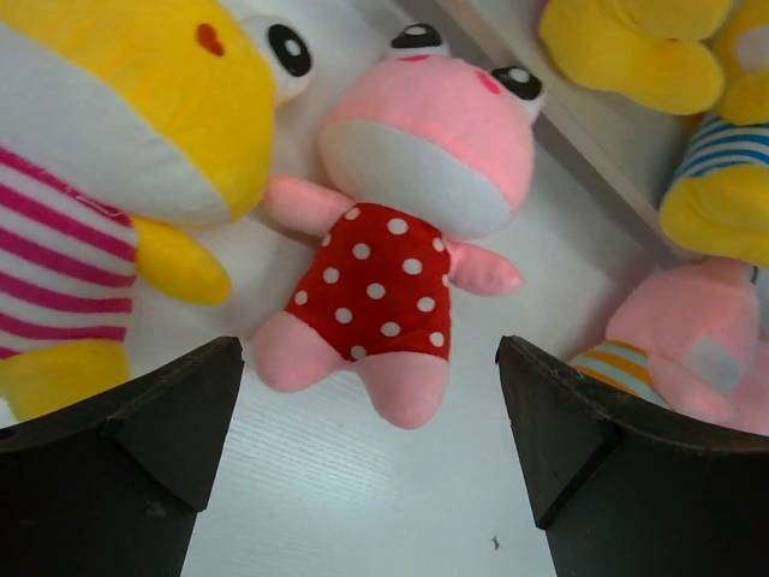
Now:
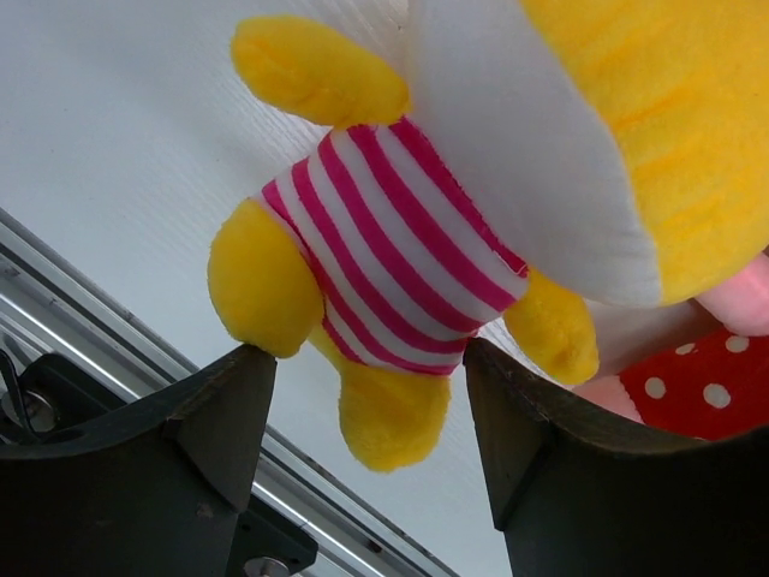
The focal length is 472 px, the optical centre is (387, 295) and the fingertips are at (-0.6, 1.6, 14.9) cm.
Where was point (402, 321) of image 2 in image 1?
[50, 293]
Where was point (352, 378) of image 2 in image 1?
[15, 372]
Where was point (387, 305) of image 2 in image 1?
[25, 284]
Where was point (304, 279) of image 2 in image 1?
out of view
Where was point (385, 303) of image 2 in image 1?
[22, 283]
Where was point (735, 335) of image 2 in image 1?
[325, 236]
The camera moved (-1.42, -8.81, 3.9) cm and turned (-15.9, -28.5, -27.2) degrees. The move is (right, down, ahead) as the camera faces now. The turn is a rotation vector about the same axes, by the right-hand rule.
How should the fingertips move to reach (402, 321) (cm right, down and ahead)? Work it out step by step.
Same point in image 1: (50, 293)
Lens distortion: small
Without the rotation = (50, 293) rotated by (15.9, 28.5, 27.2) degrees = (372, 85)
Shift in y = 85 - 321 = -236 px
Pixels from centre = 85 - 295 = -210 px
Depth = (focal length * move down - pixels from centre * move ahead) / shift = (472 * (-8.81) - (-210) * 3.9) / (-236) = (-4158.32 - (-819)) / (-236) = -3339.32 / (-236) = 14.1 cm
Right of the camera = (x - centre x) * depth / focal length = (402 - 387) * 14.1 / 472 = 0.4 cm
Down from the camera = (y - centre y) * depth / focal length = (321 - 295) * 14.1 / 472 = 0.8 cm
Offset = (right, down, depth) - fingertips = (0.4, 0.8, 14.1) - (-0.6, 1.6, 14.9) = (1.0, -0.8, -0.8) cm
Would closing now pinch that exact spot? maybe
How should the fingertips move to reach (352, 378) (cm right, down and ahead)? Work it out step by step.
Same point in image 1: (15, 372)
Lens distortion: small
Without the rotation = (15, 372) rotated by (15.9, 28.5, 27.2) degrees = (327, 142)
Shift in y = 142 - 378 = -236 px
Pixels from centre = 142 - 295 = -153 px
Depth = (focal length * move down - pixels from centre * move ahead) / shift = (472 * (-8.81) - (-153) * 3.9) / (-236) = (-4158.32 - (-596.7)) / (-236) = -3561.62 / (-236) = 15.1 cm
Right of the camera = (x - centre x) * depth / focal length = (352 - 387) * 15.1 / 472 = -1.1 cm
Down from the camera = (y - centre y) * depth / focal length = (378 - 295) * 15.1 / 472 = 2.7 cm
Offset = (right, down, depth) - fingertips = (-1.1, 2.7, 15.1) - (-0.6, 1.6, 14.9) = (-0.5, 1.1, 0.2) cm
Would closing now pinch that exact spot? yes
